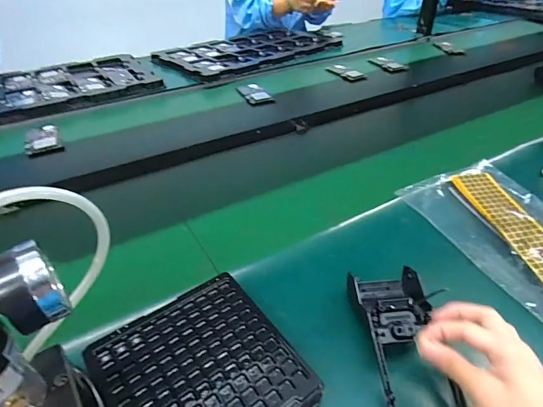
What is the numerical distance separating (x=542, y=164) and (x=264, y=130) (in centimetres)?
52.1

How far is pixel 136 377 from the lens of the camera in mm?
337

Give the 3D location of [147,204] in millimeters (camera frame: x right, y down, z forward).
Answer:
(-241, 2, 730)

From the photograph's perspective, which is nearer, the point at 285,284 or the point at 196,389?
the point at 196,389

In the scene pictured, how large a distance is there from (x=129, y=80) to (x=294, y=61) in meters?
0.47

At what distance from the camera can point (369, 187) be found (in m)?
0.76

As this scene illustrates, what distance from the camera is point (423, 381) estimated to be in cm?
37.4

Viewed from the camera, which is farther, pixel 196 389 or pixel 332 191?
pixel 332 191

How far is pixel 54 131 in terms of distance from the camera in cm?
79.8

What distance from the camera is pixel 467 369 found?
11.83 inches

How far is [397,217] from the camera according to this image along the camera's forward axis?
0.55 metres

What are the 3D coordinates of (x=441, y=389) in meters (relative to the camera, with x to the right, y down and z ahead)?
(0.166, 0.181, 0.366)

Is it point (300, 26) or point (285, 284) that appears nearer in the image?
point (285, 284)

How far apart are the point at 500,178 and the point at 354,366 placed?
0.42m

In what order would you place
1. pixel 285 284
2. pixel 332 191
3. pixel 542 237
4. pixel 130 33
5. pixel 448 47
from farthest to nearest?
pixel 130 33, pixel 448 47, pixel 332 191, pixel 542 237, pixel 285 284

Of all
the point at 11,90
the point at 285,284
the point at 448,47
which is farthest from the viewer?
the point at 448,47

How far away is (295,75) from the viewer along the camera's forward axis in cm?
105.9

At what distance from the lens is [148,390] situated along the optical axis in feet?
1.07

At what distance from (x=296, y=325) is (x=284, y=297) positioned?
0.04m

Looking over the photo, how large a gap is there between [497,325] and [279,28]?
137.5 centimetres

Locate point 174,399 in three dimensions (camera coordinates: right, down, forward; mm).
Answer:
(-83, 168, 323)

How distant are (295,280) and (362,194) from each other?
355mm

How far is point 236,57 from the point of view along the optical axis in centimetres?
117.2
